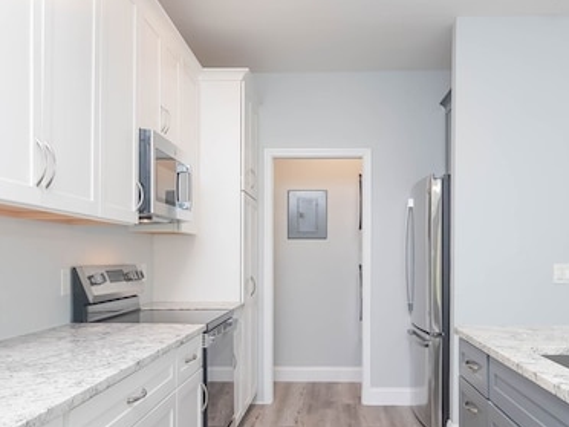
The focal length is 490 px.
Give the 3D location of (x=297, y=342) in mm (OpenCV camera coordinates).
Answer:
(134, 1286, 4851)

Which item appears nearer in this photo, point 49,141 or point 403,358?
point 49,141

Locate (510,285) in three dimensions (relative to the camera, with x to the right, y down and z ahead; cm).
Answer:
(145, 46, 308)

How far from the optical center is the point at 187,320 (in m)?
2.42

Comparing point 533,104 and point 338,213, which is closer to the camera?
point 533,104

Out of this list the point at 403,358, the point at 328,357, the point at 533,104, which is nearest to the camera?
the point at 533,104

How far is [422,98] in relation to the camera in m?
4.14

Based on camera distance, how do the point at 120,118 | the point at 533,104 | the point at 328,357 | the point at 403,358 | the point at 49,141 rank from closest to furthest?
the point at 49,141, the point at 120,118, the point at 533,104, the point at 403,358, the point at 328,357

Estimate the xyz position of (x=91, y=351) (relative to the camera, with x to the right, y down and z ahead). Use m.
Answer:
(-0.64, 0.46, 1.64)

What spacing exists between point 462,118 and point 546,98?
548 mm

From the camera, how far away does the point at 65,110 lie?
1.73 m

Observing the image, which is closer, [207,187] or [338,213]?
[207,187]

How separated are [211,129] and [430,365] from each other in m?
2.21

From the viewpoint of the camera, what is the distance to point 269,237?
411 cm

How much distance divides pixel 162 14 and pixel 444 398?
9.55 ft

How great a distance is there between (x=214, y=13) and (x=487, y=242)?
7.41 feet

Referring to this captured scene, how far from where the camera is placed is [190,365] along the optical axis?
6.87 ft

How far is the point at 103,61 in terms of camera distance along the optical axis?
6.57ft

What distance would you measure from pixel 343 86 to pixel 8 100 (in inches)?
124

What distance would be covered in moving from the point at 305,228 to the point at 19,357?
359cm

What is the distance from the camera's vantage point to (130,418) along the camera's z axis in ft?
4.83

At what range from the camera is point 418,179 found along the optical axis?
4.09 metres

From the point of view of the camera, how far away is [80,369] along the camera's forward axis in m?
1.37
